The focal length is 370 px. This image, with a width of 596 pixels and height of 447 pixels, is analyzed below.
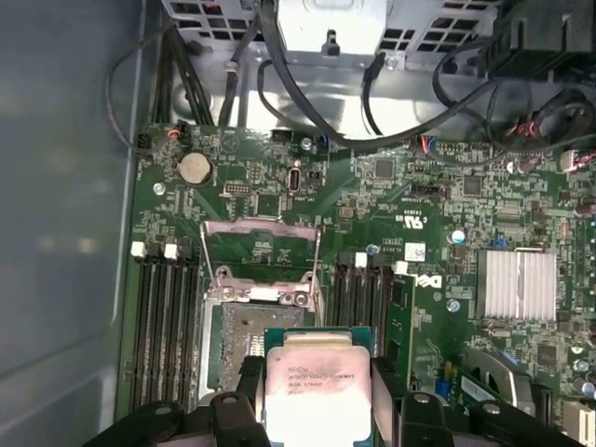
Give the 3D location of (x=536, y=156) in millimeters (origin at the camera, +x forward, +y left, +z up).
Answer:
(238, -157, 46)

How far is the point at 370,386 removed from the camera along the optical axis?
15.2 cm

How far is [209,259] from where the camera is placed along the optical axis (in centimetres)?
23.8

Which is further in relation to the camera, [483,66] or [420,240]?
[420,240]

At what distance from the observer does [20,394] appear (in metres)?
0.15

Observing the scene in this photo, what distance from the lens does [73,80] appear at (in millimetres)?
176

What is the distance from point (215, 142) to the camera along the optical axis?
9.59 inches

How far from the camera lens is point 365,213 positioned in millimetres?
240

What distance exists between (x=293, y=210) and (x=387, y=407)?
14.2 centimetres

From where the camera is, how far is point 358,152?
24.2 centimetres

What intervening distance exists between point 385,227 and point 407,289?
1.85 inches

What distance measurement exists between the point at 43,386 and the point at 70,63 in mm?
151

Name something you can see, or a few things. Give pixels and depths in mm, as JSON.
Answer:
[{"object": "case wall", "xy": [66, 205], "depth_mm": 177}, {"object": "cpu cover", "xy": [261, 243], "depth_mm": 239}, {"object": "silver heatsink", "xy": [518, 284], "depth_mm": 224}]

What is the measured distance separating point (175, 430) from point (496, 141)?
0.791 ft

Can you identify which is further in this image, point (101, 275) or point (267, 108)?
point (267, 108)

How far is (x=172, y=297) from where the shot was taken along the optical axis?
234mm

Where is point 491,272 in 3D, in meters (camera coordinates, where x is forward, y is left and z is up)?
(0.226, -0.120, -0.028)
